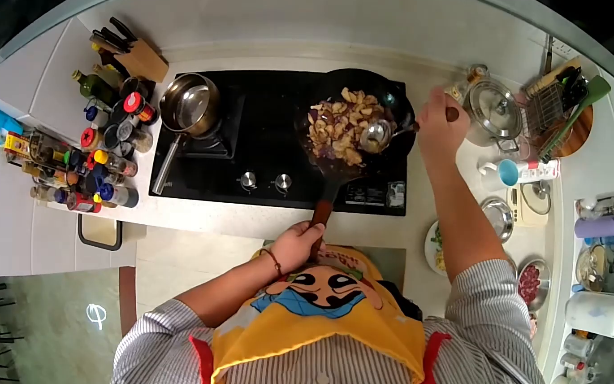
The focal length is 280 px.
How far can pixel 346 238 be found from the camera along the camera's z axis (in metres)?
0.744

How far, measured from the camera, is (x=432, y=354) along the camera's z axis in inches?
8.19

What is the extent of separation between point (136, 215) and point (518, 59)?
145.0 cm

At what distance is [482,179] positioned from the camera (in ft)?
2.545

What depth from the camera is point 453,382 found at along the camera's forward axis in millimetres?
179

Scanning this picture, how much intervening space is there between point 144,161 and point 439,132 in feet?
2.826

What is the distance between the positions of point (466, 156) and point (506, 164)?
14.6 cm

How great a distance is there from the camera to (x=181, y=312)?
370 millimetres

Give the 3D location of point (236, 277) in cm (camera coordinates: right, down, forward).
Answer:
(-11.8, 13.9, 43.0)

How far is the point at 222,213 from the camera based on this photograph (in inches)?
29.99

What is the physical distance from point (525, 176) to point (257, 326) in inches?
37.27

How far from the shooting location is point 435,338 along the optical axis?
9.31 inches

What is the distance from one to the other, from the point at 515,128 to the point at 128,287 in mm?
2397

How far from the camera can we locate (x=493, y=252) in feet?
1.169

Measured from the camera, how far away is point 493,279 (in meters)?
0.320

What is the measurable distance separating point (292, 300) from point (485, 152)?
0.819 metres

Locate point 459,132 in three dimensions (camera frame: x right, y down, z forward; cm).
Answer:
(21.8, -8.8, 35.2)

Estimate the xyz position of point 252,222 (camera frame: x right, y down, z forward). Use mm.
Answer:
(-150, 82, 751)
